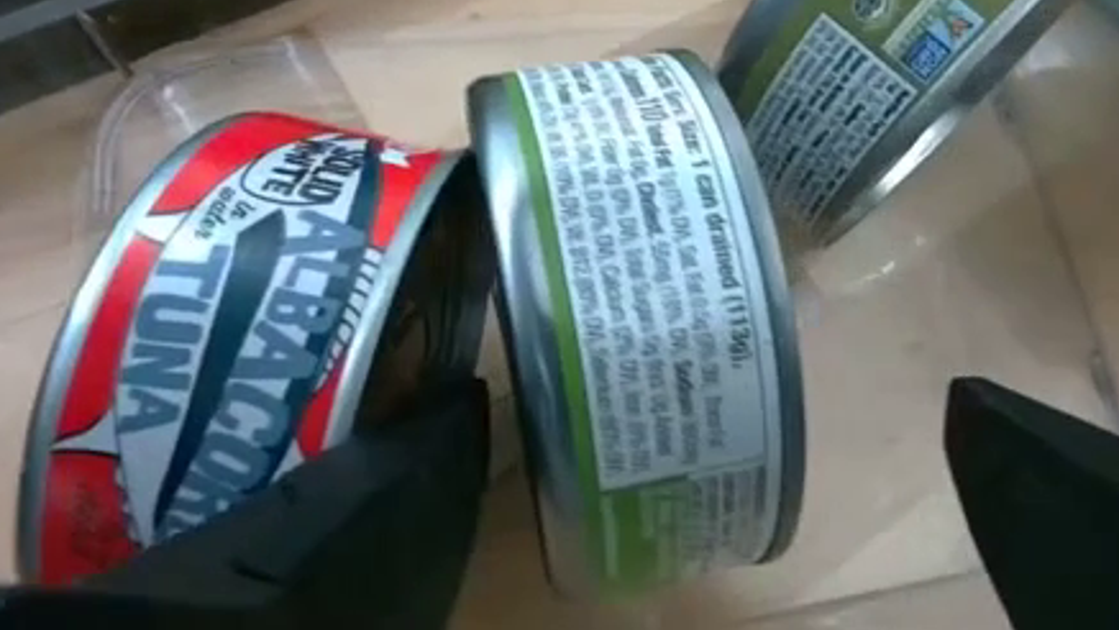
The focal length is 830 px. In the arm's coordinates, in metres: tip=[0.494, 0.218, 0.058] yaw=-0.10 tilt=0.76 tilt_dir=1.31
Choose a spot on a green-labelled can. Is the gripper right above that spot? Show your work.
Green-labelled can: at (641, 308)
Going straight down, the gripper lands at: (724, 408)
Error right in the picture ≈ -0.015 m
Error up in the picture ≈ 0.006 m
Picture right, in the arm's axes = (cos(yaw), sin(yaw)) = (cos(-0.10), sin(-0.10)) = (0.995, -0.100)
Picture up, in the arm's axes = (-sin(yaw), cos(yaw)) = (0.100, 0.995)
Move = error right · picture right + error up · picture up = -0.015 · (0.995, -0.100) + 0.006 · (0.100, 0.995) = (-0.014, 0.007) m
New position = tip + move = (0.494, 0.218) + (-0.014, 0.007) = (0.480, 0.225) m
Distance to move = √((-0.014)² + 0.007²) = 0.016 m
Lined up (within 0.02 m)? 0.016 < 0.02, so yes
